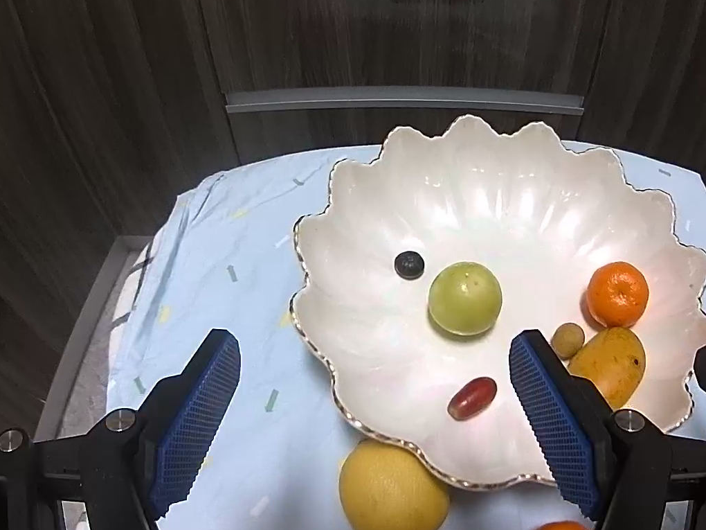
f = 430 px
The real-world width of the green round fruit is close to 4.7 cm.
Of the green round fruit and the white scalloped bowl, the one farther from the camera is the white scalloped bowl.
